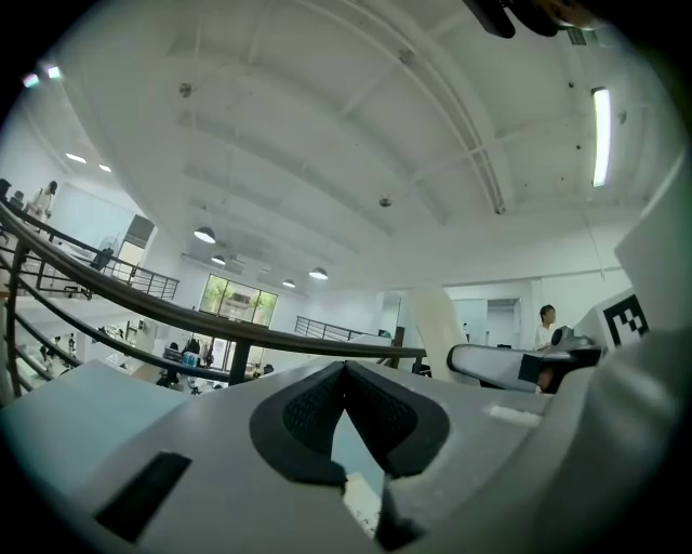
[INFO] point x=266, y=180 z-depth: 3125 millimetres
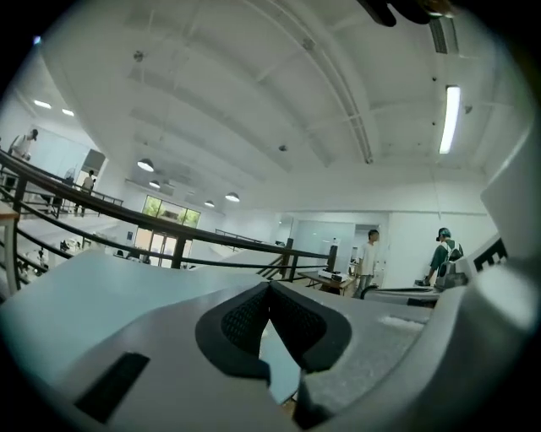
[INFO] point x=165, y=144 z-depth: 3538 millimetres
